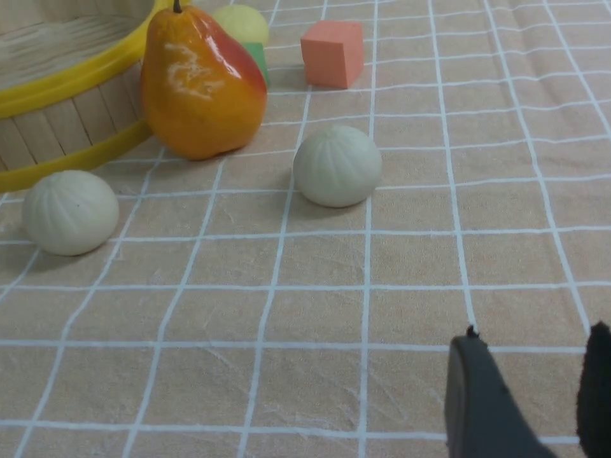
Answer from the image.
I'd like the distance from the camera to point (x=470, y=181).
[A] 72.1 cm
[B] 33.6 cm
[B]
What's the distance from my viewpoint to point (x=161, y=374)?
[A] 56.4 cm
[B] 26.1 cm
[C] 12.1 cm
[B]
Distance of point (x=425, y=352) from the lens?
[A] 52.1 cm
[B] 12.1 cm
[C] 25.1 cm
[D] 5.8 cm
[C]
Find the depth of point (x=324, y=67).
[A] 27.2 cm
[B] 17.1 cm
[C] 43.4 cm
[C]
